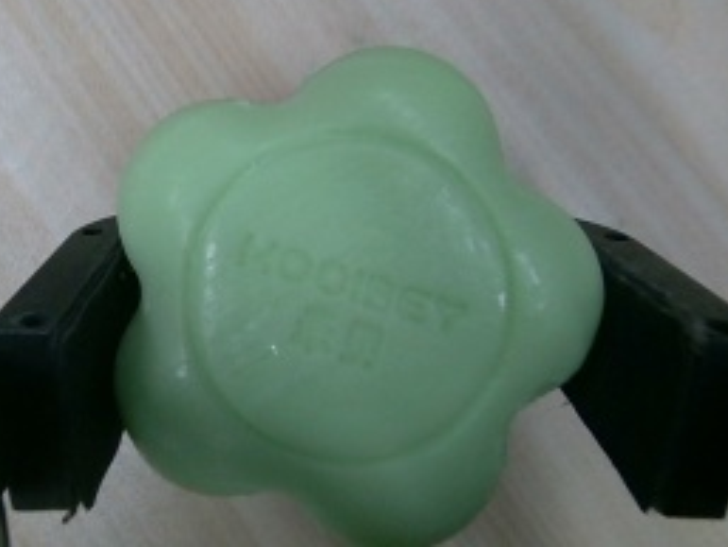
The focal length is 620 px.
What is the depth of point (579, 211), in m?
0.13
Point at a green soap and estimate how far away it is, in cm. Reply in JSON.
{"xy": [372, 290], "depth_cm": 6.9}
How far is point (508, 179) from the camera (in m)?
0.07
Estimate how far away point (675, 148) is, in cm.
12.7
